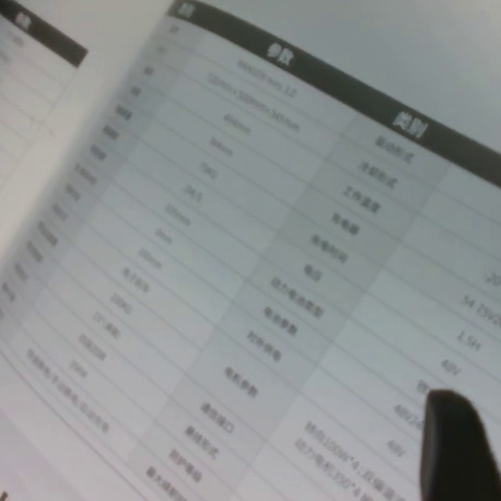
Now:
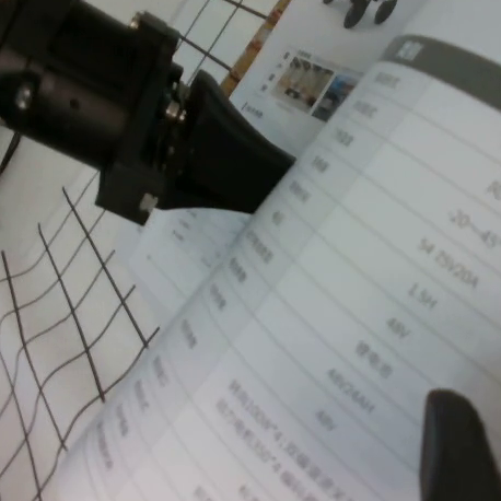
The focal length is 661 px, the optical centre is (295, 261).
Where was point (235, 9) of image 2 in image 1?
out of view
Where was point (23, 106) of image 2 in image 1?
out of view
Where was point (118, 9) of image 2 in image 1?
out of view
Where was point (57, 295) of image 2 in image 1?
out of view
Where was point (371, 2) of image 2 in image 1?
out of view
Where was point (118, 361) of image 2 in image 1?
out of view
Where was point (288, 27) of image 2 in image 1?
out of view
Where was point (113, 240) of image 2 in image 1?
out of view
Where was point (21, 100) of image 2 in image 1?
out of view
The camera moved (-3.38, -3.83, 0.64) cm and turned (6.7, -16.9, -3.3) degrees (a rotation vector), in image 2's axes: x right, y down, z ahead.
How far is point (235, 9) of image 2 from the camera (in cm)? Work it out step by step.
Same point in image 1: out of view, so can't triangulate
Depth by eye ≈ 48.0 cm
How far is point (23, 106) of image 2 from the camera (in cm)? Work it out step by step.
Same point in image 1: out of view, so can't triangulate
Depth by eye ≈ 24.2 cm
